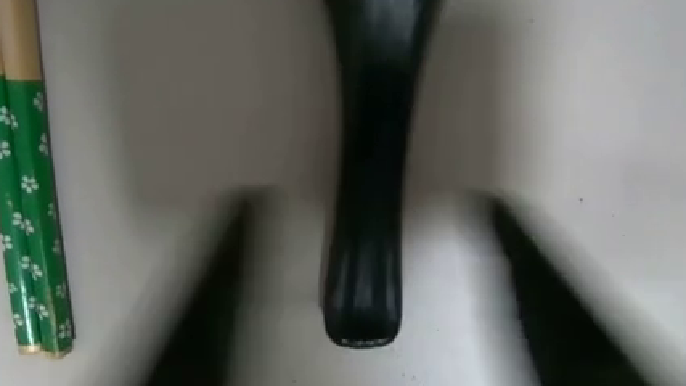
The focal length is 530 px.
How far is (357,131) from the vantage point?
0.422ft

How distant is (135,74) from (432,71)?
76mm

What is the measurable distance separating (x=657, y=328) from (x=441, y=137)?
0.10 m

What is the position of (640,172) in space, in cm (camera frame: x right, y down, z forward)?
(8.4, -0.6, 15.1)

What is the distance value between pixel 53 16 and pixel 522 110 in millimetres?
121

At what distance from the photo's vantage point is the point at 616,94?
0.14 m

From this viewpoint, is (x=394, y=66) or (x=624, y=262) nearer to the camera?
(x=394, y=66)

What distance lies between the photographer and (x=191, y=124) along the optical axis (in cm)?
14.1

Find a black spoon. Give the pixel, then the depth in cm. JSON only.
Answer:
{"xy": [368, 119], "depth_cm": 12.6}

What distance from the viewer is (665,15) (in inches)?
5.46

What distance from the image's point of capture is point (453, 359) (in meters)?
0.17

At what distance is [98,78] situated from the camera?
135 mm

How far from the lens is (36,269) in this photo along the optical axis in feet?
0.44

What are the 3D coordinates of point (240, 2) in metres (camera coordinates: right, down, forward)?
(-0.026, -0.047, 0.133)

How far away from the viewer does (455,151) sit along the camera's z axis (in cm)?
14.4

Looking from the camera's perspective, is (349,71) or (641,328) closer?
(349,71)

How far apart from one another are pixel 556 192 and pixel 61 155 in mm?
135
